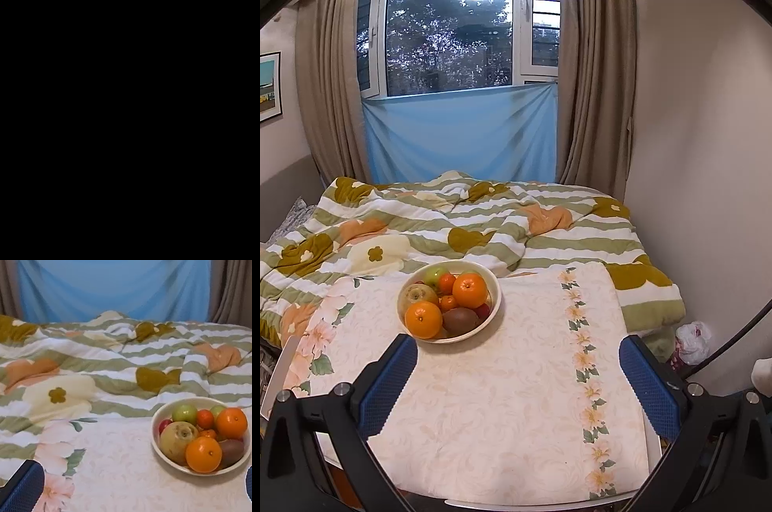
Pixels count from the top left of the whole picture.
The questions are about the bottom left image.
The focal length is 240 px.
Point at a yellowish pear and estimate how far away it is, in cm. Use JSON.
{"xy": [179, 439], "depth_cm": 39.1}
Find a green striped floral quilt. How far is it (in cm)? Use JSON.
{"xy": [90, 374], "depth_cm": 90.1}
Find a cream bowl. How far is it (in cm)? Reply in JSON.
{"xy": [241, 460], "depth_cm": 38.4}
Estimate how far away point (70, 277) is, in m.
1.41
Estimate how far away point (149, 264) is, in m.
1.41
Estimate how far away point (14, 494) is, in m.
0.08
